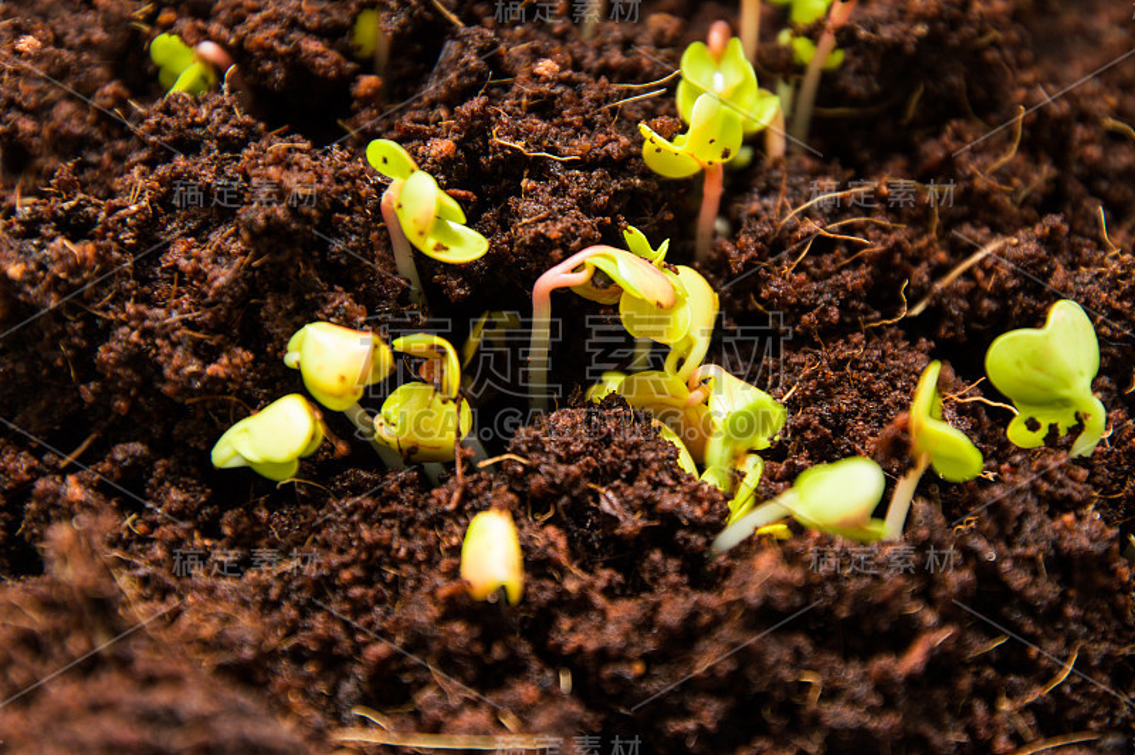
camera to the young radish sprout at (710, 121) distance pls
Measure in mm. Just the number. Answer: 125
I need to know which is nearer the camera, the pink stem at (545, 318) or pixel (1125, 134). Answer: pink stem at (545, 318)
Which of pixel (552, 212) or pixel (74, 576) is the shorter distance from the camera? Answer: pixel (74, 576)
